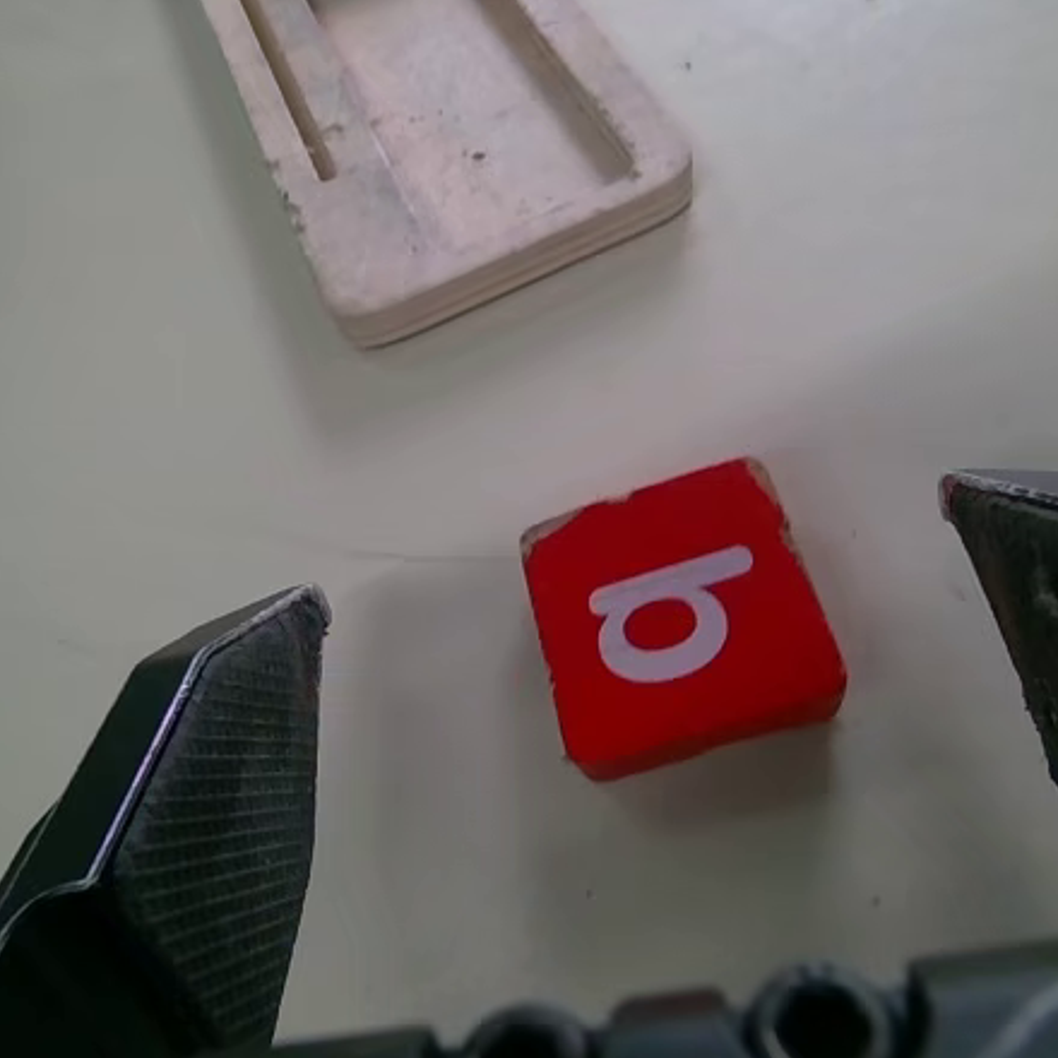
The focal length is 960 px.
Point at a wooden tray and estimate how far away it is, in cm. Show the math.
Pixel: (458, 140)
Edges: (264, 154), (589, 21)
Size in pixels = sqrt((589 - 264)^2 + (154 - 21)^2) = 351 px
True size: about 5.8 cm
Distance from the camera = focal length * true size / size in pixels = 960 * 5.8 / 351 = 15.9 cm
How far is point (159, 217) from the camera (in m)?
0.165
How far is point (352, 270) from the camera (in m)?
0.142
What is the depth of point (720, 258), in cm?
14.1
